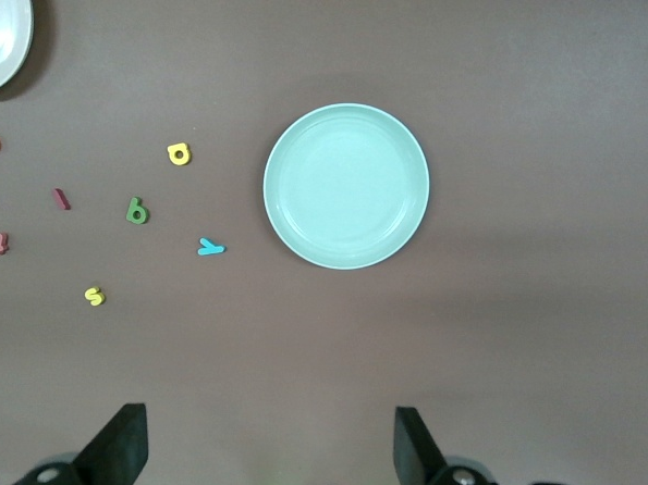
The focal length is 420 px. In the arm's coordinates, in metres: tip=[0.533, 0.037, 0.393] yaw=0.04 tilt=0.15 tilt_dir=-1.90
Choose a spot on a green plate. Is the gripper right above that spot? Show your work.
Green plate: at (346, 182)
Where the gripper would land: (306, 231)
Error right in the image ≈ 0.051 m
Error up in the image ≈ 0.062 m
Image right, in the arm's axes = (cos(yaw), sin(yaw)) = (cos(0.04), sin(0.04)) = (0.999, 0.040)
Image up, in the arm's axes = (-sin(yaw), cos(yaw)) = (-0.040, 0.999)
Move = error right × image right + error up × image up = 0.051 × (0.999, 0.040) + 0.062 × (-0.040, 0.999) = (0.048, 0.064) m
Target = tip + move = (0.533, 0.037) + (0.048, 0.064) = (0.581, 0.101) m
Distance to move = √(0.048² + 0.064²) = 0.080 m
Lined up (within 0.02 m)? 0.080 ≥ 0.02, so no
